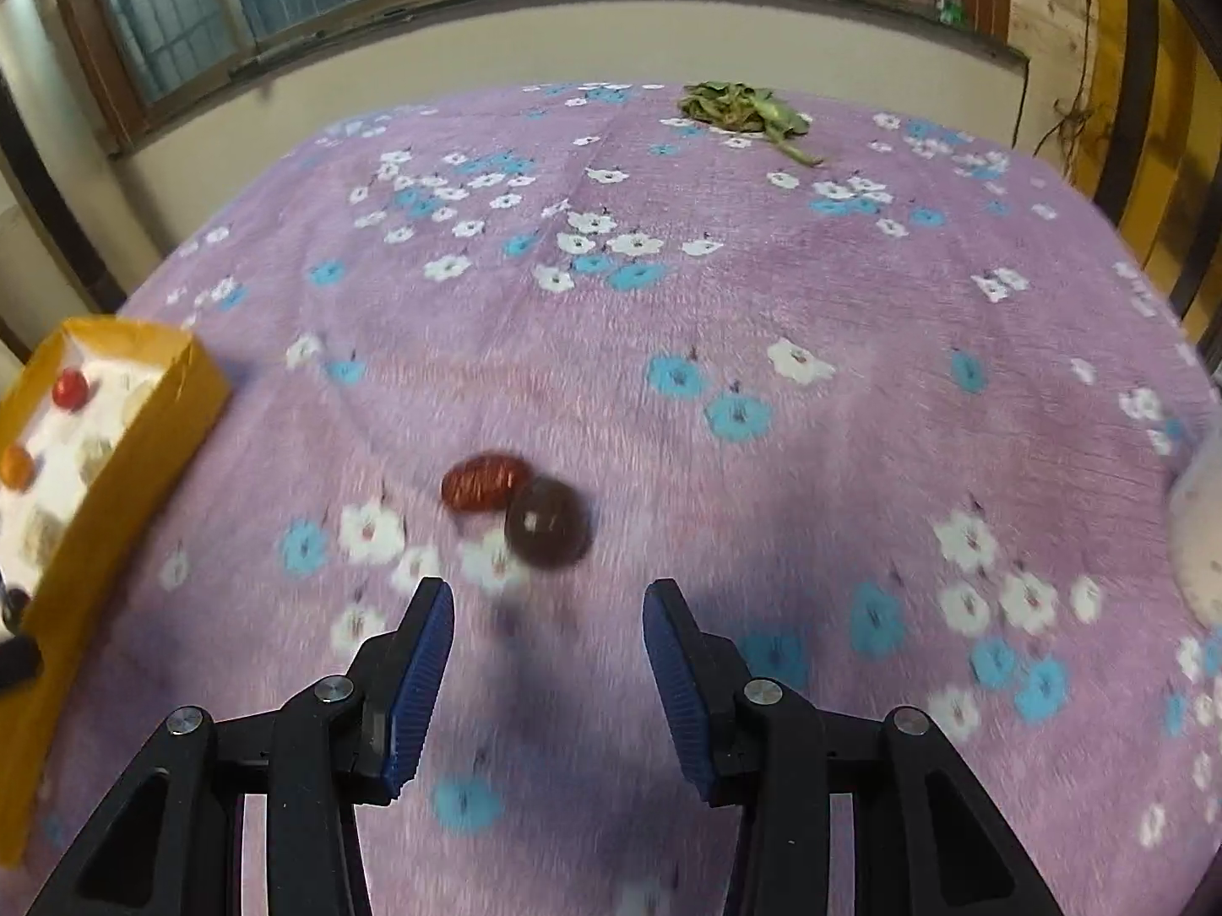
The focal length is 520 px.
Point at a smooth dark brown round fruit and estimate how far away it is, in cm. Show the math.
Location: (548, 520)
Opposite edges: (547, 477), (547, 568)
Size in pixels = 568 - 477 = 91 px
Physical size ≈ 2.6 cm
Distance from the camera = focal length · physical size / size in pixels = 520 · 2.6 / 91 = 14.9 cm
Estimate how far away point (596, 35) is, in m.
0.815
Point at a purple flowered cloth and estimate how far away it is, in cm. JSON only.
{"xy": [886, 398], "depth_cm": 16.6}
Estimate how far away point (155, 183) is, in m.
1.278
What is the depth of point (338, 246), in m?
0.303
